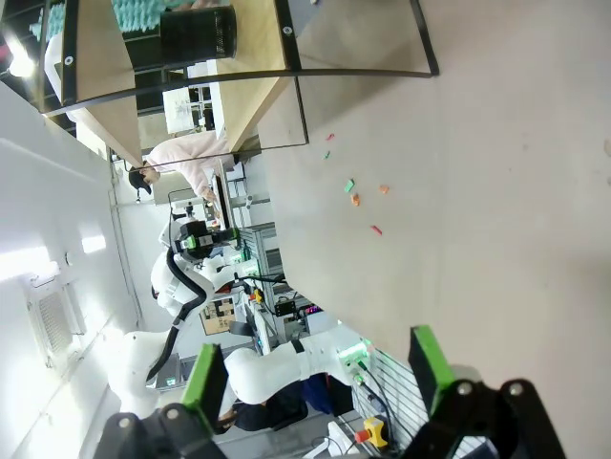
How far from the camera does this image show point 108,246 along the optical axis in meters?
4.90

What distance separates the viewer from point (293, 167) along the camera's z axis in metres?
0.81

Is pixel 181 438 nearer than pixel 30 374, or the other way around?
pixel 181 438

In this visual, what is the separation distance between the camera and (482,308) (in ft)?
1.06

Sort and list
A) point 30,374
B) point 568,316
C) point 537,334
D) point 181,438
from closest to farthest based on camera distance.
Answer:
point 181,438 → point 568,316 → point 537,334 → point 30,374

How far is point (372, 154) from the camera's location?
18.54 inches

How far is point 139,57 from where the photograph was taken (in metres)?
5.45

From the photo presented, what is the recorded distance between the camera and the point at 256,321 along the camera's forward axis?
272.8 centimetres

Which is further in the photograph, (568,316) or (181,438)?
(568,316)

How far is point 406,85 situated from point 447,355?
331 millimetres

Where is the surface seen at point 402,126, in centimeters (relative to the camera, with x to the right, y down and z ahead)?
(11.6, -13.2, 39.2)

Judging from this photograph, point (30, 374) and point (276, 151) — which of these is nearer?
point (276, 151)

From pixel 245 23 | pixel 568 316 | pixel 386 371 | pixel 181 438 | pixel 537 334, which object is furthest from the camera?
pixel 386 371

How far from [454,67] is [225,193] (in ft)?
7.00

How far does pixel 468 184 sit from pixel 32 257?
10.704 feet

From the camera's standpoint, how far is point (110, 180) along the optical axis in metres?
5.58

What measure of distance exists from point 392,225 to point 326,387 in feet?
6.87

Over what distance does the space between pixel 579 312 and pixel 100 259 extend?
5.25 metres

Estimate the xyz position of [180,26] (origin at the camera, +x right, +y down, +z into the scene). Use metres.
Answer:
(-0.151, -0.253, 0.344)

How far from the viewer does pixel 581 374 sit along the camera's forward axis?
0.21 m

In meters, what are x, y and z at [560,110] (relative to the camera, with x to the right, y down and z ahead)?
(0.190, -0.093, 0.195)

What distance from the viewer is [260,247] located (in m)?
2.40

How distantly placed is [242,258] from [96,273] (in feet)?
8.80
